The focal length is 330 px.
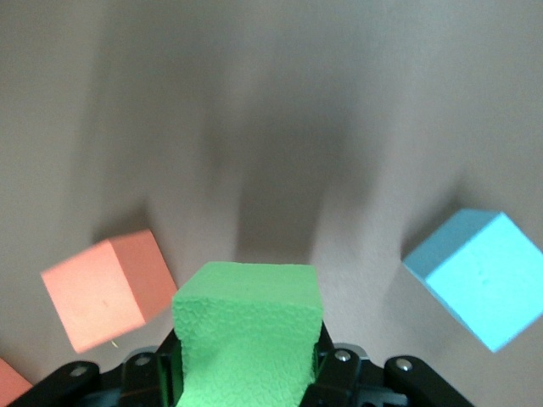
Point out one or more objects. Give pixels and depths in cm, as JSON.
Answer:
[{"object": "green block", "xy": [248, 331], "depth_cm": 13.4}]

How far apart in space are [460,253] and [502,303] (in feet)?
0.121

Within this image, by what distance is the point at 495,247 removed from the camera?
191 mm

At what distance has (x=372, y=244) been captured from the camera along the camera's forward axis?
0.256 m

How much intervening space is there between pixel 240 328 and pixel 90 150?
0.231 meters

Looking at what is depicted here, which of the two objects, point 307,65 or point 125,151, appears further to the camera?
point 125,151

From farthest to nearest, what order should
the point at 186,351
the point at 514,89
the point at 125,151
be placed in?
the point at 125,151 → the point at 514,89 → the point at 186,351

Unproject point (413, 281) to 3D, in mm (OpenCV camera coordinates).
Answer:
(108, 59, 253)

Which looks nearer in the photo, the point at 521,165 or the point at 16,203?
the point at 521,165

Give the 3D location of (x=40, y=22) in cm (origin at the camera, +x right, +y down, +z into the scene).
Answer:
(-20.5, -16.1, 28.7)

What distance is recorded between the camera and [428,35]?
0.804 ft

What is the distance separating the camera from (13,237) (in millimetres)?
297

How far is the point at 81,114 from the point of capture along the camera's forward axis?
284mm

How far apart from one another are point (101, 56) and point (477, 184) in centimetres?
32.3

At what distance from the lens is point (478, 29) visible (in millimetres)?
241

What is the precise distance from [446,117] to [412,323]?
0.525 ft

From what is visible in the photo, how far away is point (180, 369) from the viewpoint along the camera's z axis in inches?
5.25

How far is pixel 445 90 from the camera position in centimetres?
24.5
